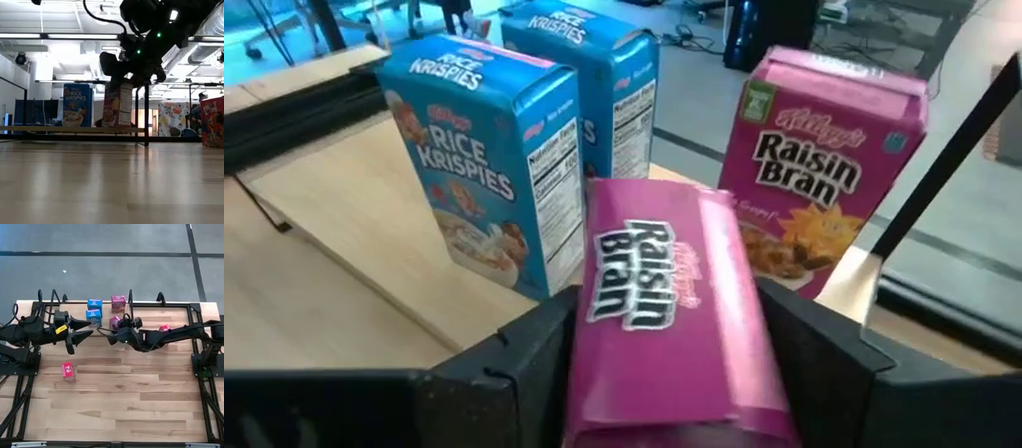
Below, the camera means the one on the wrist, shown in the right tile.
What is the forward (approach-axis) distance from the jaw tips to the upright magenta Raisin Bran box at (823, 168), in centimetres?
about 7.2 cm

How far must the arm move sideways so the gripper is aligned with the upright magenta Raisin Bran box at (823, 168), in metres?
0.071 m to the right

